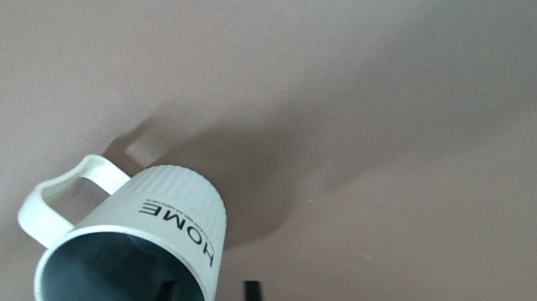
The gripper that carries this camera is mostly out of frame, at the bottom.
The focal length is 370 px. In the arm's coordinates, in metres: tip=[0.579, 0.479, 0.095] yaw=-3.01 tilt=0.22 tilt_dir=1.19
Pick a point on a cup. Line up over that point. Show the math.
Cup: at (156, 233)
Spot straight below the gripper: (211, 299)
Offset right in the picture ≈ -0.022 m
Offset up in the picture ≈ 0.034 m
Picture right, in the arm's axes = (cos(yaw), sin(yaw)) = (cos(-3.01), sin(-3.01)) = (-0.991, -0.131)
Picture up, in the arm's axes = (-sin(yaw), cos(yaw)) = (0.131, -0.991)
Move = offset right * picture right + offset up * picture up = -0.022 * (-0.991, -0.131) + 0.034 * (0.131, -0.991) = (0.026, -0.031) m
Goal = tip + move = (0.579, 0.479) + (0.026, -0.031) = (0.605, 0.448) m
Length of the move = sqrt(0.026^2 + (-0.031)^2) = 0.040 m
Lined up to begin with (within 0.02 m)? 0.040 >= 0.02, so no
